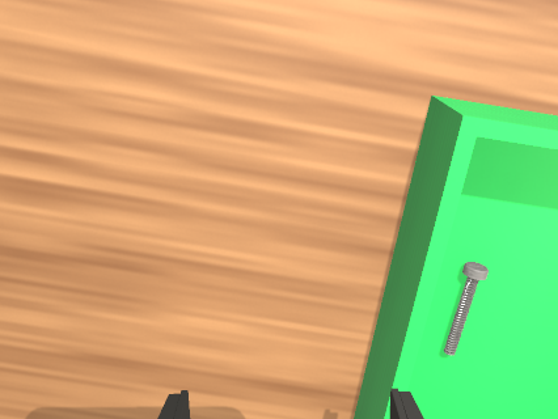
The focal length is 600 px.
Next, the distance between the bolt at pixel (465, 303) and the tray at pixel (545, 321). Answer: 3.1 centimetres
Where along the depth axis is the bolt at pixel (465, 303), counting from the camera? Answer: 19.3 centimetres
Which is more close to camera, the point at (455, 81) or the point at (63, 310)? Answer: the point at (455, 81)
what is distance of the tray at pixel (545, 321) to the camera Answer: 20.1 centimetres
